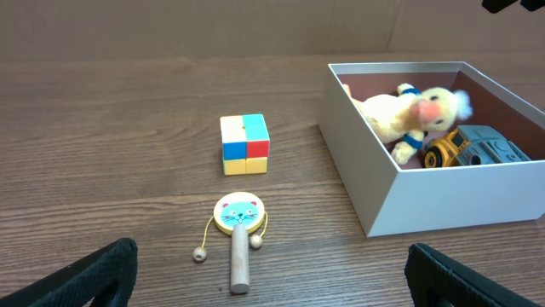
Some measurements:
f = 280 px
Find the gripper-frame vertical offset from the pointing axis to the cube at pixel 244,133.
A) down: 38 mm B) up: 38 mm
A) down: 38 mm
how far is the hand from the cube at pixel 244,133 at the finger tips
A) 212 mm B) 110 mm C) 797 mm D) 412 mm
A) 212 mm
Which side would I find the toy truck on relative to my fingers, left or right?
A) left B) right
B) right
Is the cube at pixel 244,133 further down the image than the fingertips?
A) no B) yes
A) no
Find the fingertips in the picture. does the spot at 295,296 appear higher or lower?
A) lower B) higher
A) lower
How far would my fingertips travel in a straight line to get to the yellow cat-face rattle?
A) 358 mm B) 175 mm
B) 175 mm
